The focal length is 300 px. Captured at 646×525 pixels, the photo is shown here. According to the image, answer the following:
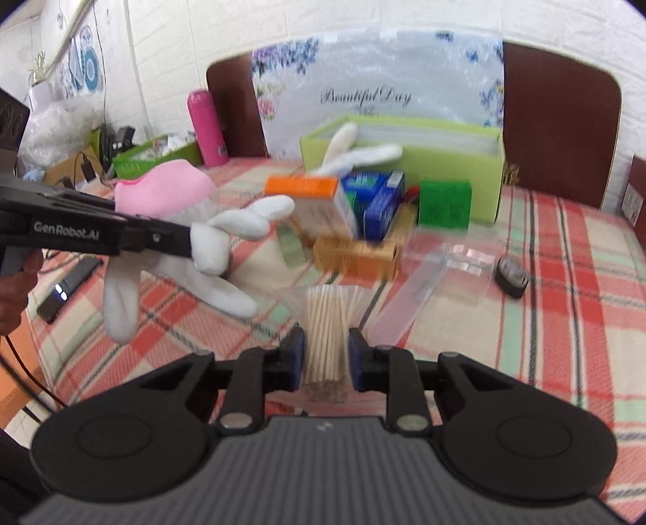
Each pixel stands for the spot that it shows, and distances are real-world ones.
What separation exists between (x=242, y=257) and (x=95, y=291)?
229 mm

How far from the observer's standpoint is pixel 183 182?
0.178 m

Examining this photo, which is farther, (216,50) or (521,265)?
(216,50)

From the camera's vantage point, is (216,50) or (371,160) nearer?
(371,160)

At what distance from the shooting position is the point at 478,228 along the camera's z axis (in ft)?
1.106

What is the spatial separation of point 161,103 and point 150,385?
38.30 inches

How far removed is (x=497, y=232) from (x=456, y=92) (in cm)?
23.8

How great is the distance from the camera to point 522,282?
0.239 metres

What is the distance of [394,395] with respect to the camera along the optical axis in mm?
68

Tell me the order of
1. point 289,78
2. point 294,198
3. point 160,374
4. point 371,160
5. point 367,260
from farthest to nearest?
point 289,78
point 371,160
point 367,260
point 294,198
point 160,374

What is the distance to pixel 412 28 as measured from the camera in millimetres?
369

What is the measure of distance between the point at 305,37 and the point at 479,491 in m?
0.623

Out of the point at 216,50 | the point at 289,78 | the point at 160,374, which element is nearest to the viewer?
the point at 160,374

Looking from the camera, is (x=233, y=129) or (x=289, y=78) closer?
(x=289, y=78)

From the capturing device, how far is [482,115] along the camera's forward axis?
38.6 centimetres

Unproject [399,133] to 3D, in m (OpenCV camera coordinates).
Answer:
(0.129, -0.220, 0.471)

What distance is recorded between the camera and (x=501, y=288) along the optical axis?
0.852ft

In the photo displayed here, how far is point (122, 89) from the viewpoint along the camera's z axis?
793 mm

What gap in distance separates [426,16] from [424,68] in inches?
3.97

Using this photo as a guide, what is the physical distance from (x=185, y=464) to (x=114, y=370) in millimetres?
268

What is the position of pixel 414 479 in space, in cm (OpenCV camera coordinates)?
(1.5, 3.7, 3.9)

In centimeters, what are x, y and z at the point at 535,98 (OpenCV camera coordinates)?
(32.3, -24.8, 32.2)

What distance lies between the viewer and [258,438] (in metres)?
0.051
